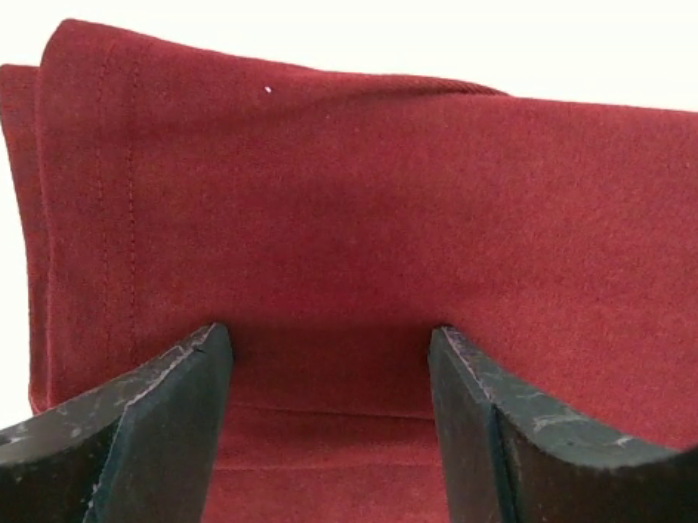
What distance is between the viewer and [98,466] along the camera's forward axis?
75 millimetres

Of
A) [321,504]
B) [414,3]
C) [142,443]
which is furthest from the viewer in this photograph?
[321,504]

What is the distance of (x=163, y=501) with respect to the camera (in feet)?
0.323

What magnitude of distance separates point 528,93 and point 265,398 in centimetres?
10.1

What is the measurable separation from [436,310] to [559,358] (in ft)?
0.113

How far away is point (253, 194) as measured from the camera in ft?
0.460

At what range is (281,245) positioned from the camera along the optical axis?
143mm

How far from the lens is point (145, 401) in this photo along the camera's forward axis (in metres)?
0.093

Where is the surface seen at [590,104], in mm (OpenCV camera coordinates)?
(57, -37, 137)

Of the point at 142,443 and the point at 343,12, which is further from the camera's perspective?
the point at 343,12

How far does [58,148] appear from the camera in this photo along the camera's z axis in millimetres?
137

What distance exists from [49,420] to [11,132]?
85 mm

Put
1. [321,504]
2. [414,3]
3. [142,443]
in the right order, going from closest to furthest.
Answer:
[142,443] → [414,3] → [321,504]

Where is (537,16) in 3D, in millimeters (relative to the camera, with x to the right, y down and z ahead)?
(43, -56, 134)

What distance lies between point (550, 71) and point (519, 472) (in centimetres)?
10.1

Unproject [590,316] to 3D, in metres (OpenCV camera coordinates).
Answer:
(0.062, 0.014, 0.147)

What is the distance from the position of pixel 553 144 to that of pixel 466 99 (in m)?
0.024

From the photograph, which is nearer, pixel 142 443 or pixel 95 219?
pixel 142 443

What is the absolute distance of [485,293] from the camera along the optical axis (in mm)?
145

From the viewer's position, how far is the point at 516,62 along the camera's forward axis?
0.136m

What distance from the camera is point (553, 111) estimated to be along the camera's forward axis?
138 millimetres

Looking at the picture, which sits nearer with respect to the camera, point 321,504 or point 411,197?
point 411,197

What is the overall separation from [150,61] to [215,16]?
0.72 inches
